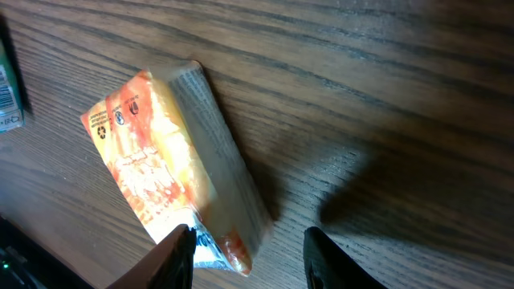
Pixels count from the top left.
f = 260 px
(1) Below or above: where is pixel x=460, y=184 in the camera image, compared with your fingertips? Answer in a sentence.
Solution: Pixel x=460, y=184 appears above the fingertips in the camera image.
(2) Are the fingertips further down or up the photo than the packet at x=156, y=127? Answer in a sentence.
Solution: The fingertips are further down in the photo.
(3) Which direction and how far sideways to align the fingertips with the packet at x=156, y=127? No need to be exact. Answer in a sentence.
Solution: Lining my fingers up with the packet at x=156, y=127 takes a sideways move of 1 in left.
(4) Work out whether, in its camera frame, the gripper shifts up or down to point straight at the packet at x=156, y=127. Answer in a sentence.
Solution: Pointing the TCP at the packet at x=156, y=127 means moving it in the image up.
